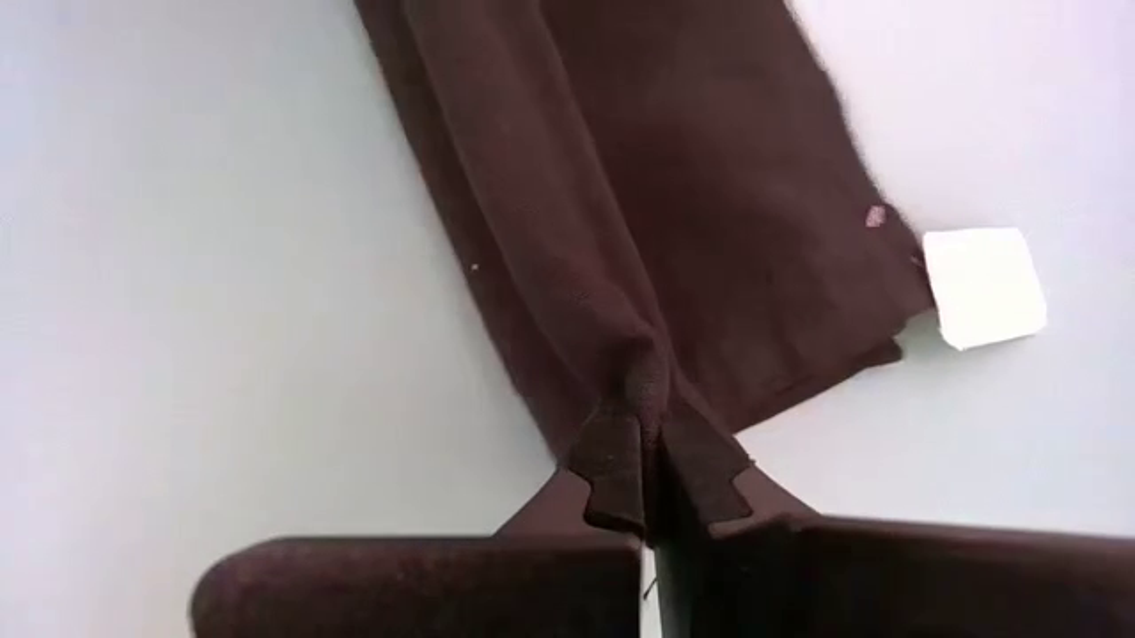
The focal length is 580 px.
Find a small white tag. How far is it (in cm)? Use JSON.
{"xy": [979, 259], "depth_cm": 16.7}
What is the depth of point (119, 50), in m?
0.171
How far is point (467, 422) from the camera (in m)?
0.158
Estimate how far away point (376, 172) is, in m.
0.169
